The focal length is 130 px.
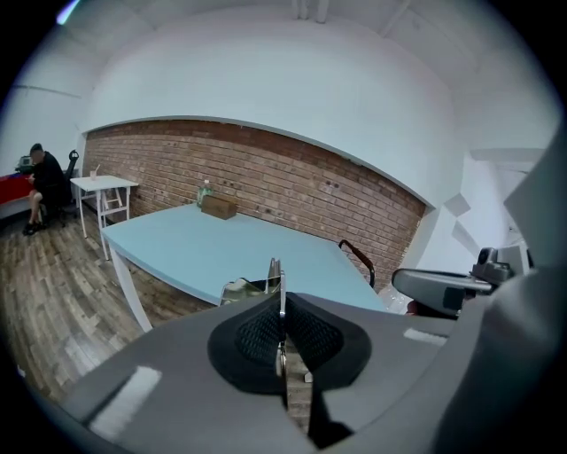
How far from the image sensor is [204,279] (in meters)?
0.334

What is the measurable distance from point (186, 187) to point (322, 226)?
1.225 m

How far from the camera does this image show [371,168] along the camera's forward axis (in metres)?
0.857

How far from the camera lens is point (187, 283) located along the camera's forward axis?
297 mm

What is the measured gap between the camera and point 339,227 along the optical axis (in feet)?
3.504

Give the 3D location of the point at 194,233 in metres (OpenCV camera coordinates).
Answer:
(-0.404, 0.030, 0.538)

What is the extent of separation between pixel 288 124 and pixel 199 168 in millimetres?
780

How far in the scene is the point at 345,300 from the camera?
0.431 meters

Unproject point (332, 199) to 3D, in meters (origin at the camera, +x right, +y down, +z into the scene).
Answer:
(0.385, -0.215, 1.010)

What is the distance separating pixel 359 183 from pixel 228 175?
104.8 centimetres

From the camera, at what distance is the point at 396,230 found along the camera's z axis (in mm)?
1067

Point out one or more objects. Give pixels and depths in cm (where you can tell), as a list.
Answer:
- seated person (44, 182)
- small white table (104, 185)
- utensil (275, 277)
- brown box (219, 207): 77.8 cm

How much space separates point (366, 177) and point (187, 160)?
1510 mm

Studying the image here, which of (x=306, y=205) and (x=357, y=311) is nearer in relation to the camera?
(x=357, y=311)

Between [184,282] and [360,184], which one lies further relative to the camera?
[360,184]

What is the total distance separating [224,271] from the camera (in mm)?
396

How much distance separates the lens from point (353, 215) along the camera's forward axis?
1038 millimetres

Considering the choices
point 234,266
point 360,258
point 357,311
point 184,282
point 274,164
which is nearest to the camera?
point 357,311
